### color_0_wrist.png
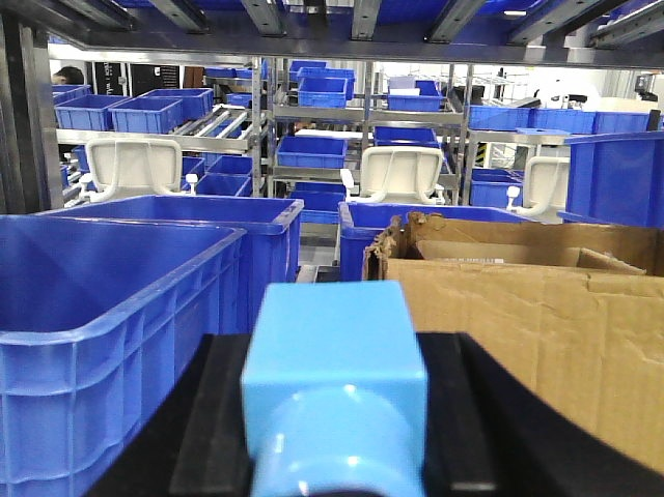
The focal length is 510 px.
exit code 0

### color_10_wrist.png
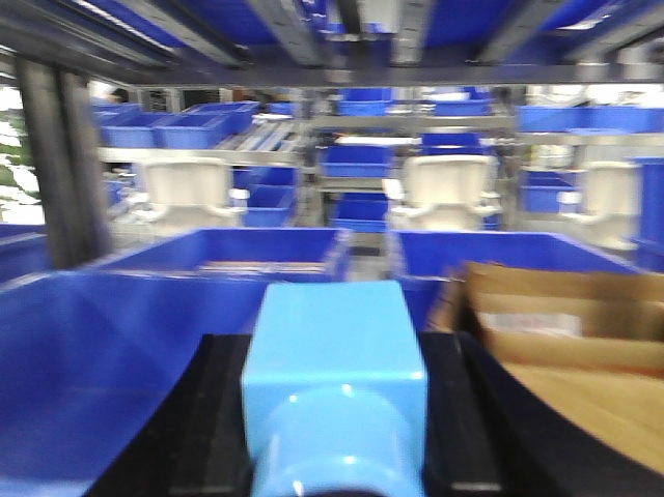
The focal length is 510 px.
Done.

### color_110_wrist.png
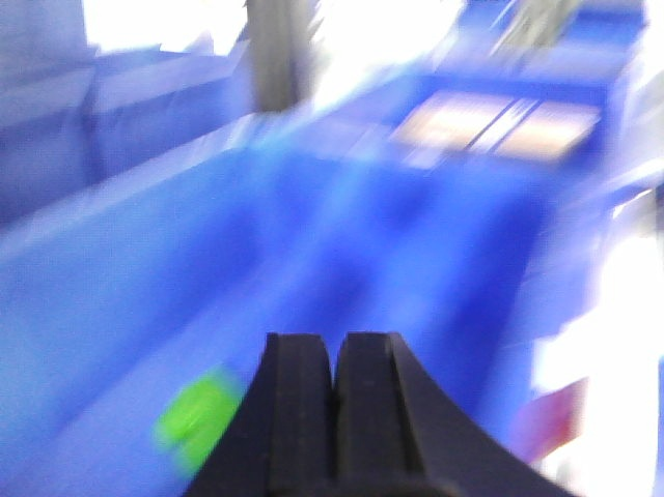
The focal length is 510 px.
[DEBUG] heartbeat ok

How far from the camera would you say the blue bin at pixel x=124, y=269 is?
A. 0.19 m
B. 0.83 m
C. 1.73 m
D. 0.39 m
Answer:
D
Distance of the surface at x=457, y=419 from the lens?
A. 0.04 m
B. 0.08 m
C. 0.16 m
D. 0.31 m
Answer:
B
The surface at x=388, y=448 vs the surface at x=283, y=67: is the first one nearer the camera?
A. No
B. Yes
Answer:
B
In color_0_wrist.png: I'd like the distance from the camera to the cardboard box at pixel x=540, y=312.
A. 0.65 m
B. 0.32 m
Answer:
B
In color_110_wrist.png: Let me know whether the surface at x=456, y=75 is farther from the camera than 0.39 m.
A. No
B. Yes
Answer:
B
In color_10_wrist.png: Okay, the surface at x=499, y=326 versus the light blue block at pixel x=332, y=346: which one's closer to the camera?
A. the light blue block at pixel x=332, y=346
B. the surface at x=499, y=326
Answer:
A
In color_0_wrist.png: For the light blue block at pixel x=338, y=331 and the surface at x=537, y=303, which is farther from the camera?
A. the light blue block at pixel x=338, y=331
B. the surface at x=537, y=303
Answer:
B
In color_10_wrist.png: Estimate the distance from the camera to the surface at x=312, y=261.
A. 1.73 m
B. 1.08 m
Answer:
B
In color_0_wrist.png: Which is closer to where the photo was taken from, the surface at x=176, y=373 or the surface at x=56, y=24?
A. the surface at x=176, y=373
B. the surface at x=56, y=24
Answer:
A
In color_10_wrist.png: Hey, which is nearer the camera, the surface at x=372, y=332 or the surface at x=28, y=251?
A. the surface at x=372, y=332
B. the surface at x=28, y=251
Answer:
A
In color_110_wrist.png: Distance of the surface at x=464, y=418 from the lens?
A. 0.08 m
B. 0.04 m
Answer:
A
